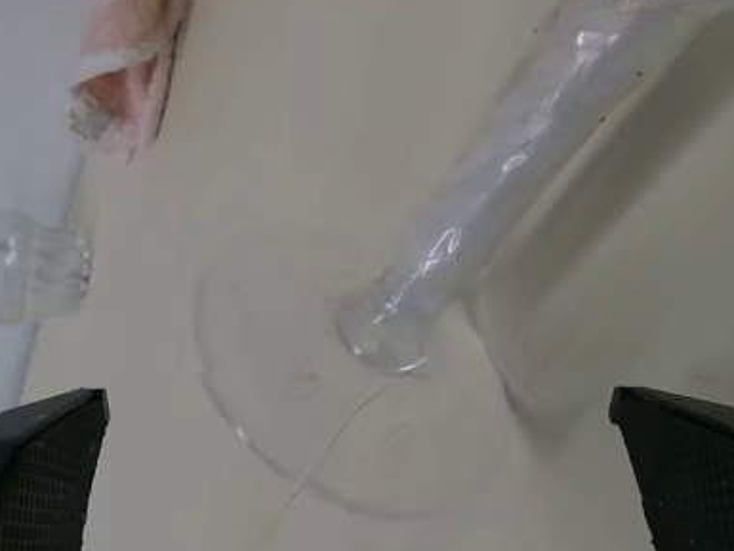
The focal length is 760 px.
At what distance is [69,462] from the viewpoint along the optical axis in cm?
8.2

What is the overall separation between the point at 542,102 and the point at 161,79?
12.32 inches

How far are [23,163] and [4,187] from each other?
26 millimetres

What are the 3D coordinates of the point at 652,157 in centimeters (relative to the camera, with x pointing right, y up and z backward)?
(4.9, 2.0, -13.8)

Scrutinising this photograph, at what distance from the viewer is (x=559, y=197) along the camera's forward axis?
15.8cm

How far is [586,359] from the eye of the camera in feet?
0.480

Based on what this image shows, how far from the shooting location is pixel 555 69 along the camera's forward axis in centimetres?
12.0

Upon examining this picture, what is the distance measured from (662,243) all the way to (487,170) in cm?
3.2

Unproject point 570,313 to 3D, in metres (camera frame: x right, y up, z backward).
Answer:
(0.039, -0.008, -0.151)

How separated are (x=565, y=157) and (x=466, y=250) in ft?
0.083

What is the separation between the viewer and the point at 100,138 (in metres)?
0.420

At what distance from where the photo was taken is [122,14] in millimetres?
372

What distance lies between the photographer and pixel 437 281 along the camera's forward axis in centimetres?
15.3

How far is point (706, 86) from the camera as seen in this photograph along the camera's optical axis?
0.130 metres

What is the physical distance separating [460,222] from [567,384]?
3.9 centimetres

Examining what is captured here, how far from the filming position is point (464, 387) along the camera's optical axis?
179 millimetres

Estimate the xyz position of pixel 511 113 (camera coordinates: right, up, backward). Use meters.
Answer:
(0.023, 0.026, -0.127)

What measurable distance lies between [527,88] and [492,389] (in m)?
0.072
